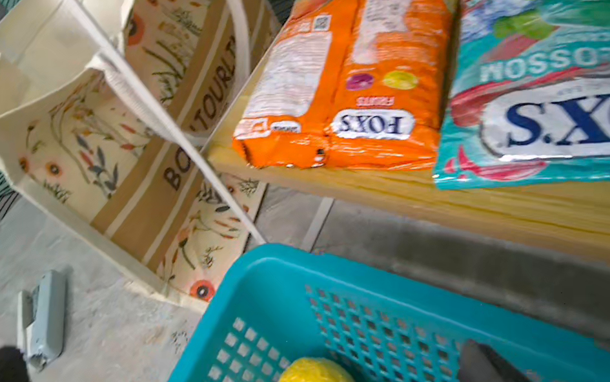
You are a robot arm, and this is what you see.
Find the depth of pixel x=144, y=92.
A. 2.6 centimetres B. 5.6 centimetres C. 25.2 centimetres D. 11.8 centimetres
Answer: C
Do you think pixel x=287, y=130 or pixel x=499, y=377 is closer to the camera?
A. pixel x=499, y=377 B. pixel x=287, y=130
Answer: A
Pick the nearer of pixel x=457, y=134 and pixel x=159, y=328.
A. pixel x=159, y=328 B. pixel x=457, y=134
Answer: B
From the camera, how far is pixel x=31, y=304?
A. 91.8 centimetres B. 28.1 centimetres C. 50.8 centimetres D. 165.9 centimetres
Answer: C
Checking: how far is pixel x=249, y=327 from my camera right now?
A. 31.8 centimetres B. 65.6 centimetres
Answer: A
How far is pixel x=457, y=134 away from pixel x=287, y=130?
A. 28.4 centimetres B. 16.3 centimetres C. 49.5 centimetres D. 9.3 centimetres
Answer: D
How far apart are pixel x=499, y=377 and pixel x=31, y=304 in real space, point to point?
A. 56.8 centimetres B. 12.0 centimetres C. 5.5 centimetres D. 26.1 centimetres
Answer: A
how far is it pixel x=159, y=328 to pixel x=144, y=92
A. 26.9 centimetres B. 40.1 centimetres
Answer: A
